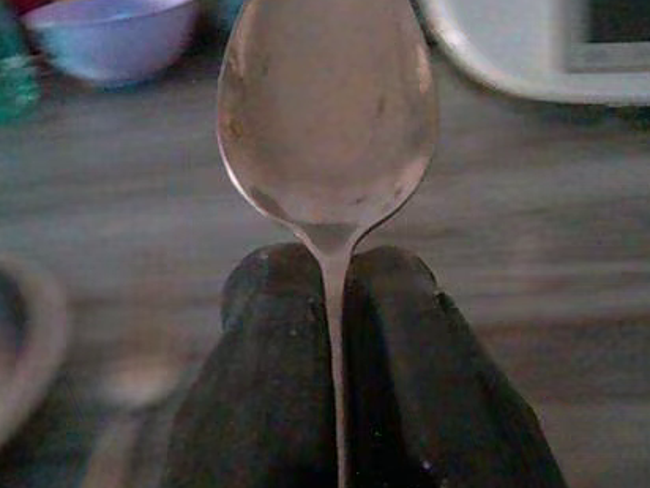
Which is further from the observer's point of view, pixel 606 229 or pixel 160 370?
pixel 606 229

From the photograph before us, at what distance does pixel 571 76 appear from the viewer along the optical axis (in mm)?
365

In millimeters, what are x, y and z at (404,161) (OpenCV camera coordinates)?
(13, -14, 111)

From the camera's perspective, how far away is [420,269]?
9.3 cm

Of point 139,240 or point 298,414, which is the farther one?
point 139,240

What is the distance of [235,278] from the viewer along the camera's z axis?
3.87 inches

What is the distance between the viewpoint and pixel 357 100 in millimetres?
114

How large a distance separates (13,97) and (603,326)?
43.3 cm

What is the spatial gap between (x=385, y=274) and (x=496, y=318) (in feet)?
0.492

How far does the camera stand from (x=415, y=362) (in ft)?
0.221

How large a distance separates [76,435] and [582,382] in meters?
0.151

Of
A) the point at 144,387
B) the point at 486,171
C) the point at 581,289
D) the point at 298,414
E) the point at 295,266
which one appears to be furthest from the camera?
the point at 486,171

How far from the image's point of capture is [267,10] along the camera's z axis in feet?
0.384

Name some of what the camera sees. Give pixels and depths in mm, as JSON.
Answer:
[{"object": "spoon", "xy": [325, 86], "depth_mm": 115}]

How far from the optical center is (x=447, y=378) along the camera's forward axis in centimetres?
6.6

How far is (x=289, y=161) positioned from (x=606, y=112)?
31.5cm

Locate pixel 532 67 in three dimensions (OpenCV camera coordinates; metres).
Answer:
(0.116, -0.100, 0.370)

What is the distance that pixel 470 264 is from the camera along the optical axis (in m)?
0.255
